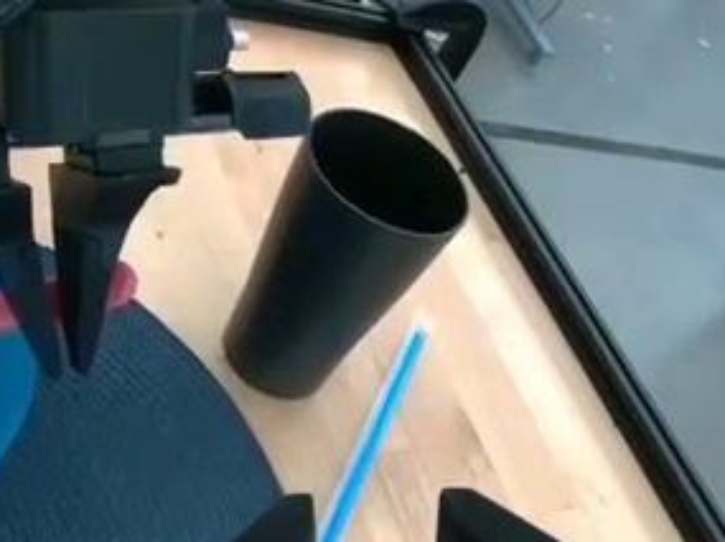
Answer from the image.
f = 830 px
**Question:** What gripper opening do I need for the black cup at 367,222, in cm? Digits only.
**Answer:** 6.5

